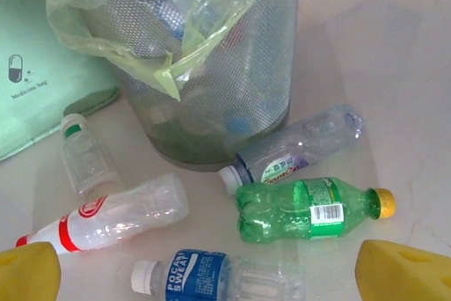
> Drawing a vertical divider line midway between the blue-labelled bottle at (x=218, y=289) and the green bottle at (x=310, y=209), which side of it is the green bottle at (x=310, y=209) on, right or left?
Right.
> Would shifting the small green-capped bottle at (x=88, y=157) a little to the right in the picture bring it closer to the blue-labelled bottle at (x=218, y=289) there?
Yes.
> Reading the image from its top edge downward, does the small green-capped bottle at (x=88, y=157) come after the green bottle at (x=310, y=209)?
No.
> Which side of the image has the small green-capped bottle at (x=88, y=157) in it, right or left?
Left.
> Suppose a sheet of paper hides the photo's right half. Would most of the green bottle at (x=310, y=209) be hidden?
Yes.
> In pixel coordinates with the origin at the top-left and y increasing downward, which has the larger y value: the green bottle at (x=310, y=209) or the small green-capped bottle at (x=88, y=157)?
The green bottle.
